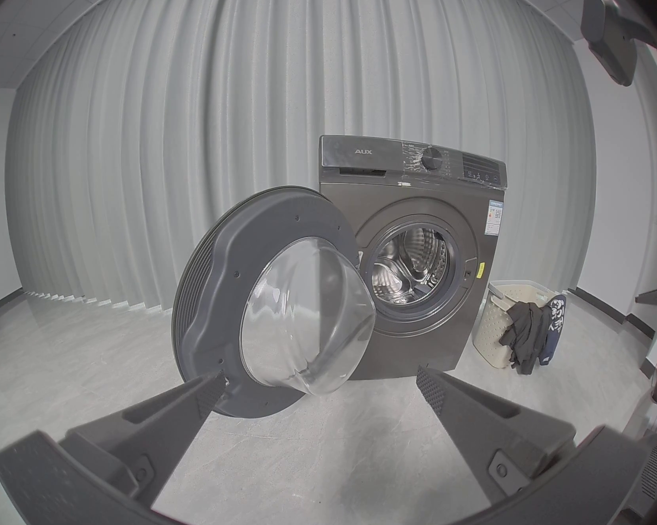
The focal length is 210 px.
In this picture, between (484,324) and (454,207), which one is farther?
(484,324)

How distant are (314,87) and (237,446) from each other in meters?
1.508

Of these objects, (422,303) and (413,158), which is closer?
(413,158)

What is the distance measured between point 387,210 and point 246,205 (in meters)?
0.402

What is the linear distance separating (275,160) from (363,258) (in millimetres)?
719

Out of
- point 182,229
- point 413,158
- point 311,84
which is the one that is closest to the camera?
point 413,158

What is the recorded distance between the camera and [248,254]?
0.826 feet

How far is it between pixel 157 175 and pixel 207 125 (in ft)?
1.330

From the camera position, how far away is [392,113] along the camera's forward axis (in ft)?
2.913

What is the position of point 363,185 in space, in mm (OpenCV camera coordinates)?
(93, -201, 517)

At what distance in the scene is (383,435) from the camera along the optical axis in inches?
20.53

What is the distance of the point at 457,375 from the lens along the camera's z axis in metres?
0.747

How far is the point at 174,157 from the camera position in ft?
2.864

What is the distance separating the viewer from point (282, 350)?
0.273 meters

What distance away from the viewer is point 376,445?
49.0cm

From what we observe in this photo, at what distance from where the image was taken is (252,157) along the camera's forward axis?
935 mm

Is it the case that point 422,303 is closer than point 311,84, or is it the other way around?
point 422,303

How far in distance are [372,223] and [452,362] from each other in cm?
69.2

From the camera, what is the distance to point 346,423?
1.873 feet

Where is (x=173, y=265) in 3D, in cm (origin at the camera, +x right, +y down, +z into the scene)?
(-93.5, 1.4, 104.7)

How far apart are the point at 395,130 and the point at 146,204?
1451 mm

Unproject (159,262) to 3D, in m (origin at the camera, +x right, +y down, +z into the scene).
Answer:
(-1.053, -0.007, 1.038)

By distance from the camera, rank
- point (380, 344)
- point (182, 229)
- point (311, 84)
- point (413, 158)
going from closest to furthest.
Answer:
point (413, 158) < point (380, 344) < point (311, 84) < point (182, 229)
